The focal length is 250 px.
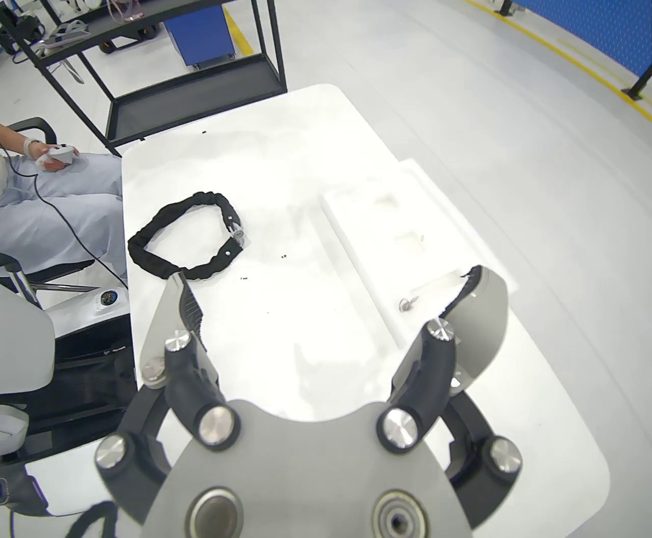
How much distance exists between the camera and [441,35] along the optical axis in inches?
78.74

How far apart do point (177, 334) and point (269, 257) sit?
1.228ft

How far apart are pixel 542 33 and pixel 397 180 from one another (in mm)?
3300

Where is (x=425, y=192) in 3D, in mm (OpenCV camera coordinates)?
(208, -126, 457)

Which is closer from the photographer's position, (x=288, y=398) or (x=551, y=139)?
(x=288, y=398)

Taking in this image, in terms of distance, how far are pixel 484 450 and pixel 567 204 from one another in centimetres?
174.2

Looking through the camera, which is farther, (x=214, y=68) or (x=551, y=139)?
(x=551, y=139)

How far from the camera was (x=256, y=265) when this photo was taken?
451mm

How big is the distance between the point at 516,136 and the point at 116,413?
2318 mm

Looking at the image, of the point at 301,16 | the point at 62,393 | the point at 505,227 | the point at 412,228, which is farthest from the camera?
the point at 301,16

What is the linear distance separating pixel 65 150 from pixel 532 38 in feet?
11.878

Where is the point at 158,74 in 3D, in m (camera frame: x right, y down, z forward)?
(-1.312, -1.523, 1.901)

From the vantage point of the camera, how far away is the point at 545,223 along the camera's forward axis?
113.4 centimetres

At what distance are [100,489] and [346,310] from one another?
2.520 feet

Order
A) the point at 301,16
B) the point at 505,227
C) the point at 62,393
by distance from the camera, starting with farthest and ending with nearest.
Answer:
the point at 301,16
the point at 505,227
the point at 62,393

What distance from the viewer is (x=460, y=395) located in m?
0.084

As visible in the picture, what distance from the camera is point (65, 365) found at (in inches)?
25.28

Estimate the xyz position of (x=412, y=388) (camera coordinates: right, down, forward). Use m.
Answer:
(0.028, 0.038, 0.068)

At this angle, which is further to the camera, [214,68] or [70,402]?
[214,68]

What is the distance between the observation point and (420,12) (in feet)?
7.338

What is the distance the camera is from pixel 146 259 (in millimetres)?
443

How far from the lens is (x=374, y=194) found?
1.529 feet

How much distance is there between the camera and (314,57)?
1891 millimetres
